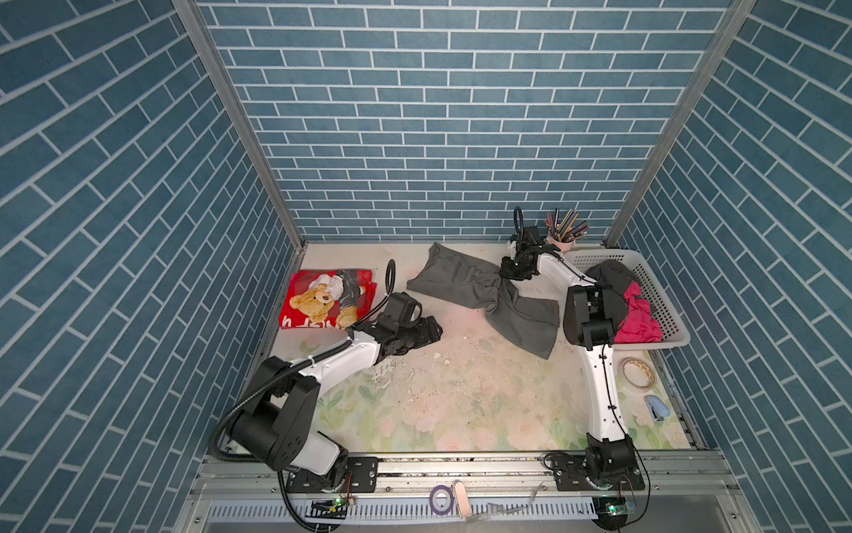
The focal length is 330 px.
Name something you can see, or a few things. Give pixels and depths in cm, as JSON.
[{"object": "aluminium base rail", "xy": [502, 494], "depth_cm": 73.4}, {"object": "small blue object", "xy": [658, 410], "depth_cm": 82.5}, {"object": "pink tape piece", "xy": [462, 496], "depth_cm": 70.1}, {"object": "white perforated plastic basket", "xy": [675, 333], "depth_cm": 91.4}, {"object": "purple tape roll", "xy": [440, 487], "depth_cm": 74.1}]
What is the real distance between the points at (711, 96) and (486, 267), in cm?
75.1
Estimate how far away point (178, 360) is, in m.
0.70
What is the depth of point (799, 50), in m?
0.61
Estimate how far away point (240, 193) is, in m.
0.93
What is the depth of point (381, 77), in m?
0.83
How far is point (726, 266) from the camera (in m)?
0.77
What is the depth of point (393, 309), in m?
0.71
